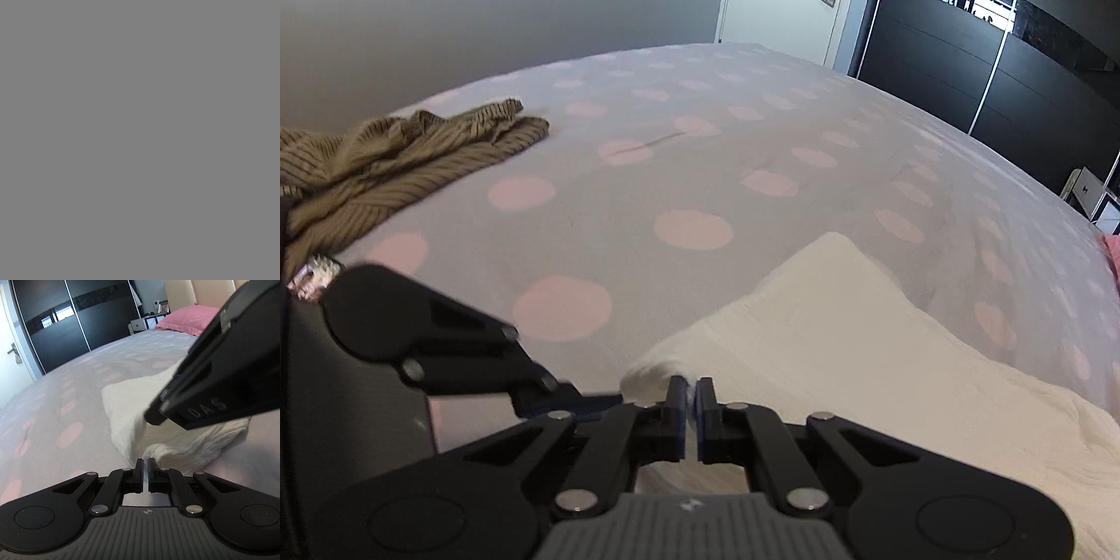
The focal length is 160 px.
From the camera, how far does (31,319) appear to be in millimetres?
1587

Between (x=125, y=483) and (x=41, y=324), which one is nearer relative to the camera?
(x=125, y=483)

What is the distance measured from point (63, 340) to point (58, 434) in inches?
87.16

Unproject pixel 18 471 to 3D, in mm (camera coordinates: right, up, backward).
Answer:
(-280, -115, -273)

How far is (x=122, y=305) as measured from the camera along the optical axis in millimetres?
2003

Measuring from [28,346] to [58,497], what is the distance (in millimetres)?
2517

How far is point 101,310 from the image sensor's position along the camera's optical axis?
6.387 ft

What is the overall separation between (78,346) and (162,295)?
1.365 metres

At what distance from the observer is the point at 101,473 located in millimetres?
216

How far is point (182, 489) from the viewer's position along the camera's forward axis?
7.4 centimetres

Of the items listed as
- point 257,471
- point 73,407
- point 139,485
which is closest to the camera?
point 139,485

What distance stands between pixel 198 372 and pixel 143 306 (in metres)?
2.649

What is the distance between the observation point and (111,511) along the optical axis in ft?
0.195

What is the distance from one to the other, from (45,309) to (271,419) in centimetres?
267.7

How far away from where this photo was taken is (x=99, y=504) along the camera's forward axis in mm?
62

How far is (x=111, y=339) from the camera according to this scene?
2.200 meters

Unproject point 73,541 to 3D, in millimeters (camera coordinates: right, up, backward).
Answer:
(-23, -41, -40)

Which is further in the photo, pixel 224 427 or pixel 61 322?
pixel 61 322

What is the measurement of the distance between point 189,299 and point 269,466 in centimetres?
161.2

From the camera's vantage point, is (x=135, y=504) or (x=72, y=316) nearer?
(x=135, y=504)

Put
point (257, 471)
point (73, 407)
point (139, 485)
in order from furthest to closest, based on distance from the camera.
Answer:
point (73, 407), point (257, 471), point (139, 485)

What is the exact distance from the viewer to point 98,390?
0.476 m

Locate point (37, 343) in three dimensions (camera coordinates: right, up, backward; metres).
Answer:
(-1.521, 1.130, -1.800)
